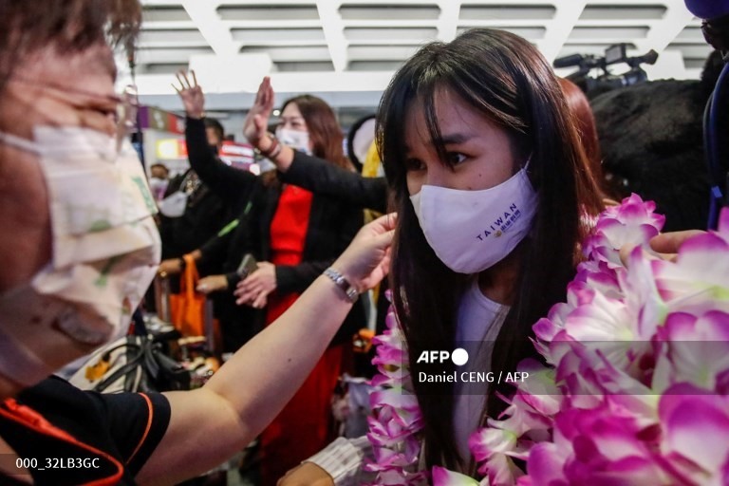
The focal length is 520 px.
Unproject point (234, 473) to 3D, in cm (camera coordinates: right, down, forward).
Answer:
(-28, 49, 112)

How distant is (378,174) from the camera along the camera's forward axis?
149 centimetres

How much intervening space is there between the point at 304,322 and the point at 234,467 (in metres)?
0.54

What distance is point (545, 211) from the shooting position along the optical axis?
23.6 inches

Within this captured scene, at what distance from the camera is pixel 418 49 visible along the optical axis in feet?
2.20

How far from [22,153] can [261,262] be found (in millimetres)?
1024

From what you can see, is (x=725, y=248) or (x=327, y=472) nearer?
(x=725, y=248)

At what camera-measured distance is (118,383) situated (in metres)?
1.06

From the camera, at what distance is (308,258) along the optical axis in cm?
136

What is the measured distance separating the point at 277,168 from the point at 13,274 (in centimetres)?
103

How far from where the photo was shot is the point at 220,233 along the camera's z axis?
1.75 metres

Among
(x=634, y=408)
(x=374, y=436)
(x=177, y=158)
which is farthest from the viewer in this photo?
(x=177, y=158)

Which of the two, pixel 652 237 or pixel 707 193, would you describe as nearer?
pixel 652 237

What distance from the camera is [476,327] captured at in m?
0.65

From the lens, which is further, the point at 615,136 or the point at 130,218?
the point at 615,136

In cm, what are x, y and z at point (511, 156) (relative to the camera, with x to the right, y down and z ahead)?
(17, -10, 60)

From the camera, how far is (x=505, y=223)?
61 cm

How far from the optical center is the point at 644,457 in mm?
283

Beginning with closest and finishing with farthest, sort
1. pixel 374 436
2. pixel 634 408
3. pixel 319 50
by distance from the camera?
1. pixel 634 408
2. pixel 374 436
3. pixel 319 50

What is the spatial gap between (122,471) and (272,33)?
739 millimetres

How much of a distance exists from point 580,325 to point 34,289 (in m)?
0.39

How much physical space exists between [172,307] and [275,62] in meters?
0.94

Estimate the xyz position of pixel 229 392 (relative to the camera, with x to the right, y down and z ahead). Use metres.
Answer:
(-0.19, 0.21, 0.72)
